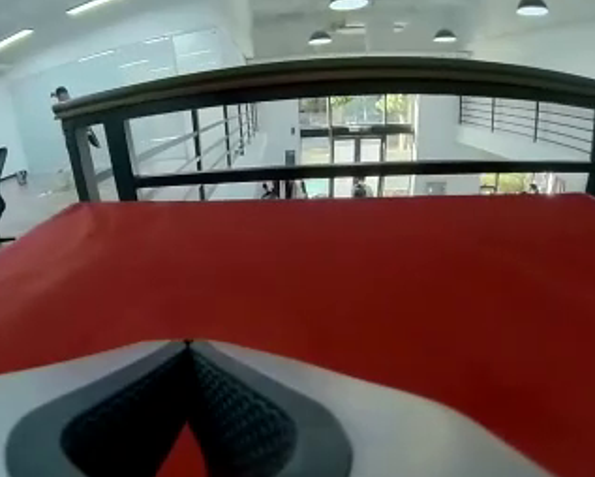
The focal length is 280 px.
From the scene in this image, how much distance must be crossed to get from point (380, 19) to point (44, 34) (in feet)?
24.69

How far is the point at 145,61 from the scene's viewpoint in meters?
4.13

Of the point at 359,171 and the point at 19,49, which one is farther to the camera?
the point at 19,49

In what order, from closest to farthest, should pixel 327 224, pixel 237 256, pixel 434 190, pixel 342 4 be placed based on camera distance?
pixel 237 256
pixel 327 224
pixel 342 4
pixel 434 190

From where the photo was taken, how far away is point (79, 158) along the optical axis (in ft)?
1.95

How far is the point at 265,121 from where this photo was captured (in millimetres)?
7690

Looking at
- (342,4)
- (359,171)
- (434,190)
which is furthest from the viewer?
(434,190)

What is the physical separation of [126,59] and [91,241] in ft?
18.73

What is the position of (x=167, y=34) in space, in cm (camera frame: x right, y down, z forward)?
(-207.7, -370.8, 396.1)

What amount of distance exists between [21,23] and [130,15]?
261.1 centimetres

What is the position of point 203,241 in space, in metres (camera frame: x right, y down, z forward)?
(-0.138, 0.006, 0.413)

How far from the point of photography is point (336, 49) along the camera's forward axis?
21.082 ft

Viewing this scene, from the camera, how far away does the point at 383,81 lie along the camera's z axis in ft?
1.89

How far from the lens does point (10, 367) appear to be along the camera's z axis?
0.535 ft

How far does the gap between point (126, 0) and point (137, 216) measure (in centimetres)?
575.2

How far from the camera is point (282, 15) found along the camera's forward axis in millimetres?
5881

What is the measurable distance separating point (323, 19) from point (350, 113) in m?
2.75

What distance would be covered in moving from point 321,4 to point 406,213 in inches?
284.84

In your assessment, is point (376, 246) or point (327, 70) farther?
point (327, 70)

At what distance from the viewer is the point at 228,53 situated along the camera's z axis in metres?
4.44

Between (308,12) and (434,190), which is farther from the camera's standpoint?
(434,190)

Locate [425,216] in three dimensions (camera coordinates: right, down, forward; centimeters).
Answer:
(21.9, -3.3, 50.4)

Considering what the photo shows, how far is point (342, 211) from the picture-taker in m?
0.53
